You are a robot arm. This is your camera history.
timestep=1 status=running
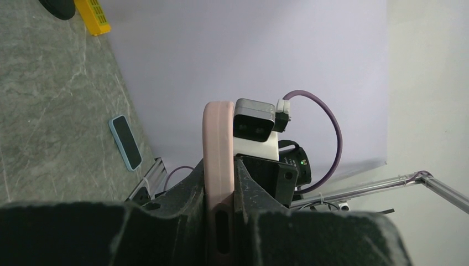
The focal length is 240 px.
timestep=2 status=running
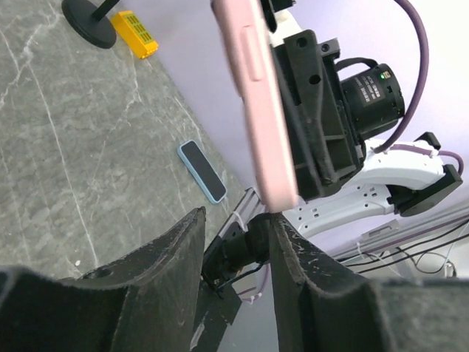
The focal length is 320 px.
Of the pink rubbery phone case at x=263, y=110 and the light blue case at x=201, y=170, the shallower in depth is the pink rubbery phone case.
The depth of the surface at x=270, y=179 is 11 cm.
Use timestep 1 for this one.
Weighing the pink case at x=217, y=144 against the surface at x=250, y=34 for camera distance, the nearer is the pink case at x=217, y=144.
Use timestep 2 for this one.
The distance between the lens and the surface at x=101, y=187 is 49 cm.
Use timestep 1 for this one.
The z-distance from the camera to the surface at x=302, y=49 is 78 cm.
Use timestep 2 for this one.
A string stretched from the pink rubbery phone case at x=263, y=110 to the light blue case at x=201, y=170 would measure 62 cm.
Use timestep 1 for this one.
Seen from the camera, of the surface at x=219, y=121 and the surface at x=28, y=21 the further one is the surface at x=28, y=21.
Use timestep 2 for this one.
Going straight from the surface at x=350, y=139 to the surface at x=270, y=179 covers 13 cm.
